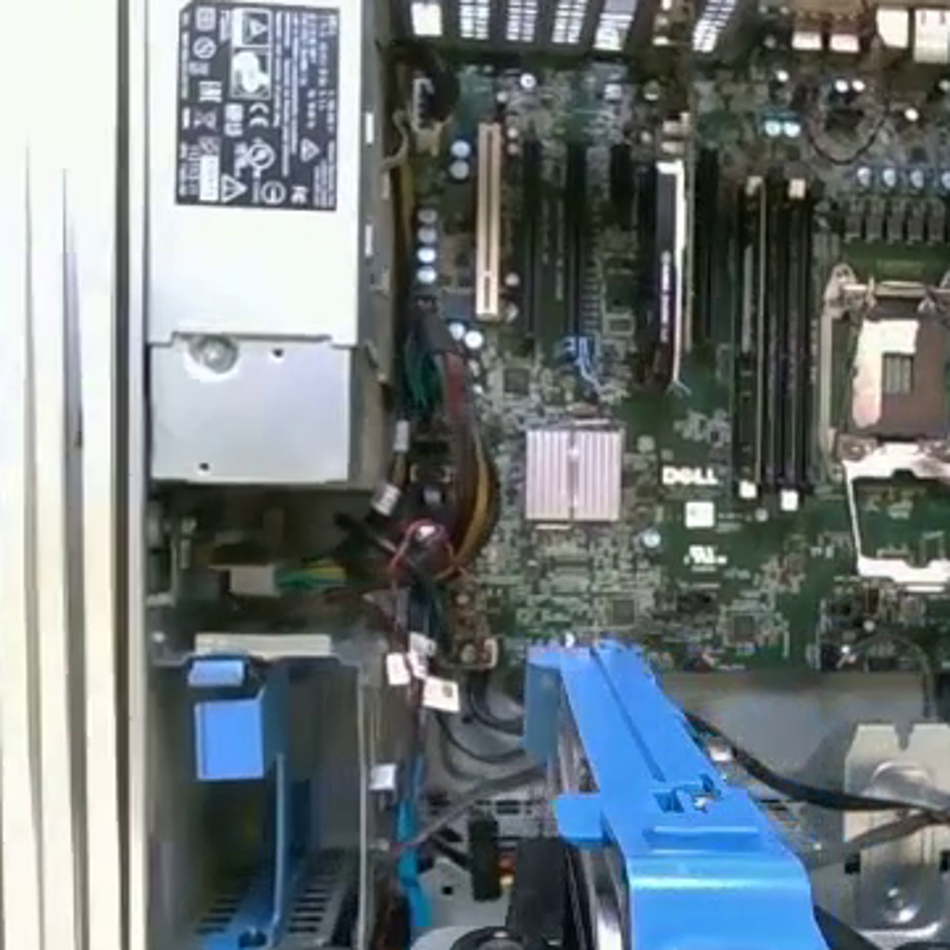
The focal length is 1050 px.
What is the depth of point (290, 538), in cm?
41.8
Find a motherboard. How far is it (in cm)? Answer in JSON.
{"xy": [777, 453], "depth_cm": 49.3}
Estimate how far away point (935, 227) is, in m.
0.498
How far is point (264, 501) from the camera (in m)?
0.409
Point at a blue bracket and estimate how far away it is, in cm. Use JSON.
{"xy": [725, 935], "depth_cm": 10.1}
